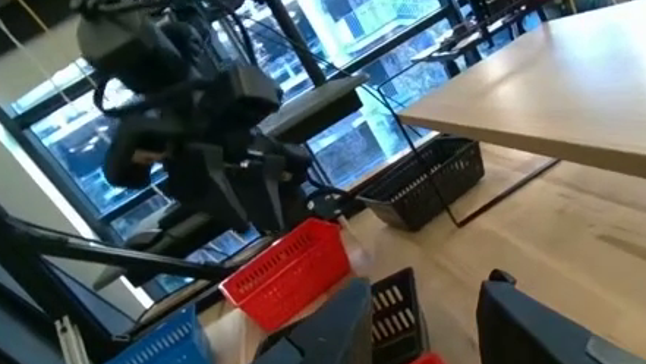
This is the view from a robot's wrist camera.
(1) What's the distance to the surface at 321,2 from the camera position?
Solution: 349.2 cm
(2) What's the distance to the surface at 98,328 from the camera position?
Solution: 75.7 cm
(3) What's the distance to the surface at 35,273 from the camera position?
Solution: 71.6 cm
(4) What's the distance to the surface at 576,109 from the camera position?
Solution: 24.7 cm
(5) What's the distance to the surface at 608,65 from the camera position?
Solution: 28.0 cm
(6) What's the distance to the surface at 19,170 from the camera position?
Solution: 322.8 cm
